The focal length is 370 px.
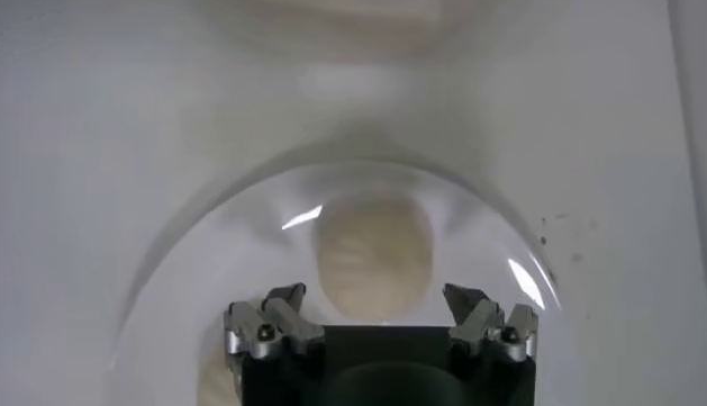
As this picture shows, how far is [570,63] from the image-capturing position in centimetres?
29.7

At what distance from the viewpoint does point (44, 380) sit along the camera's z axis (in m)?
0.231

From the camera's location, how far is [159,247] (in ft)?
0.807

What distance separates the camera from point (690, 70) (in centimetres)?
30.8

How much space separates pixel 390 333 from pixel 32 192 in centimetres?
24.7

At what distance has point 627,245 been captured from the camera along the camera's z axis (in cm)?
28.9

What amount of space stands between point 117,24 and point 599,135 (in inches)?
14.67

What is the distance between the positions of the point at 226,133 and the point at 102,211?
96 millimetres

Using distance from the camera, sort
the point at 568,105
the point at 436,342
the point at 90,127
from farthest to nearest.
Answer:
the point at 568,105, the point at 90,127, the point at 436,342

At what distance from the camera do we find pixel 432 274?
0.259 metres

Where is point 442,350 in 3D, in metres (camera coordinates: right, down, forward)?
(0.036, 0.060, 0.148)

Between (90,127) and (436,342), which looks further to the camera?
(90,127)

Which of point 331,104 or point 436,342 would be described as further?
point 331,104

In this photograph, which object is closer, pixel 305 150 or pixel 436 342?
pixel 436 342

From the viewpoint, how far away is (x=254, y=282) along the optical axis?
0.245 meters

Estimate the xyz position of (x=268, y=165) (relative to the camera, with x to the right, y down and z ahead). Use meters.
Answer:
(-0.060, -0.026, 0.259)

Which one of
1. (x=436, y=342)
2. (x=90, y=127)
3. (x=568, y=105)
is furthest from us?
(x=568, y=105)

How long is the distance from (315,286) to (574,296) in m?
0.198

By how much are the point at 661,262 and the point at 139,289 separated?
1.289 feet

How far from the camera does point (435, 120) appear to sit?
277 mm

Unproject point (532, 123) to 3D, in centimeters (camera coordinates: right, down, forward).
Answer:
(14.1, -6.3, 28.7)

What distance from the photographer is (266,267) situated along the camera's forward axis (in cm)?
24.5

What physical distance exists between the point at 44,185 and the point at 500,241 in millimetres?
312
